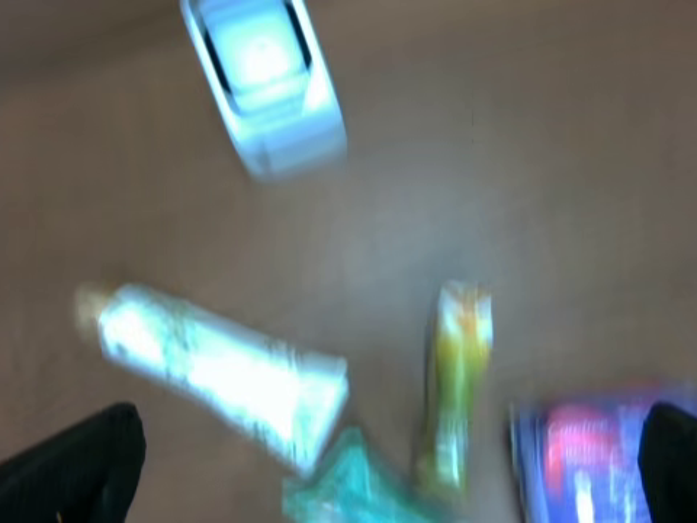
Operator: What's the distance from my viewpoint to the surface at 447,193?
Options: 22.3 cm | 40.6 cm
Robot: 40.6 cm
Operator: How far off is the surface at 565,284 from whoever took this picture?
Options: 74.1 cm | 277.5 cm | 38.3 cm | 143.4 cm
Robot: 38.3 cm
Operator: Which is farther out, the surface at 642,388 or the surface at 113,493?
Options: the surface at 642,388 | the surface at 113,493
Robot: the surface at 642,388
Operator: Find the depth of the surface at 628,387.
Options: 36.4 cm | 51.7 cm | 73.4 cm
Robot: 36.4 cm
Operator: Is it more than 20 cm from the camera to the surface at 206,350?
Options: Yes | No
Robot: Yes
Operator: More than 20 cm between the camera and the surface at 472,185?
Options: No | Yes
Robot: Yes
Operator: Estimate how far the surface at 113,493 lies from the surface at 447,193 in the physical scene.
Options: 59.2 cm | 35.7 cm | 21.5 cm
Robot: 35.7 cm
